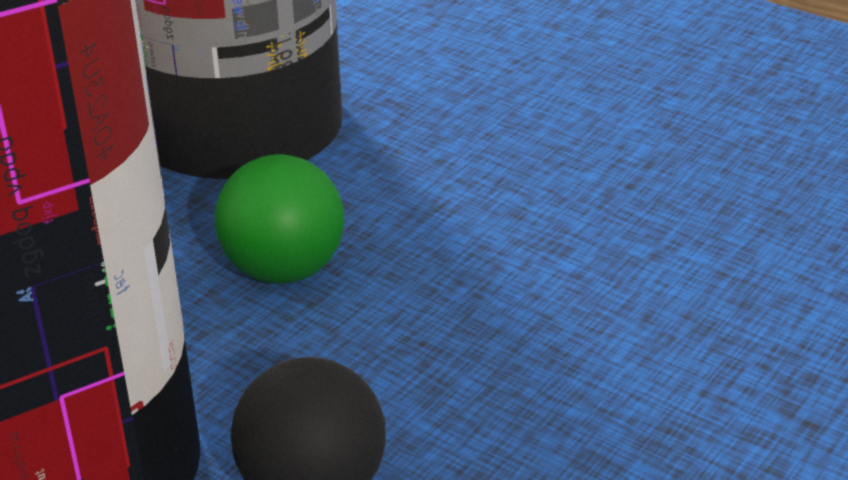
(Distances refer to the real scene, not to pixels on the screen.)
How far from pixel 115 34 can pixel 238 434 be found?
11.0 cm

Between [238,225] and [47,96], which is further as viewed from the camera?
[238,225]

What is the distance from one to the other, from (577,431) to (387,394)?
0.055 meters

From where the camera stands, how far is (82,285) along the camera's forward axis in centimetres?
24.0

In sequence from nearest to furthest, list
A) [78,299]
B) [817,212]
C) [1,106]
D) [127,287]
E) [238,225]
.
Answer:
[1,106], [78,299], [127,287], [238,225], [817,212]

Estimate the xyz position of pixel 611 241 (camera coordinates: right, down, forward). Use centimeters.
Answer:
(6.0, 0.0, 48.7)

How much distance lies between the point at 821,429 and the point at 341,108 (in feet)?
0.712

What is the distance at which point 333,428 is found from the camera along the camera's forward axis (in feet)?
1.214

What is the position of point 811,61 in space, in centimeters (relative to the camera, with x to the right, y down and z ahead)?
(14.8, -6.8, 57.9)

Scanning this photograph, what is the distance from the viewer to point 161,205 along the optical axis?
360 millimetres

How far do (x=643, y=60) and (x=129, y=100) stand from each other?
11.59 inches

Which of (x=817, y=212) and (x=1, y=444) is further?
(x=817, y=212)

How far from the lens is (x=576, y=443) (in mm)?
412

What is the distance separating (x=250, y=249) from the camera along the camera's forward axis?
450mm

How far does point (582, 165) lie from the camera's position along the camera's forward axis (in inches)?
20.61

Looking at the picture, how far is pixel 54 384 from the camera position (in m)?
0.247

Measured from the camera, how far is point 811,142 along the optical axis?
532mm
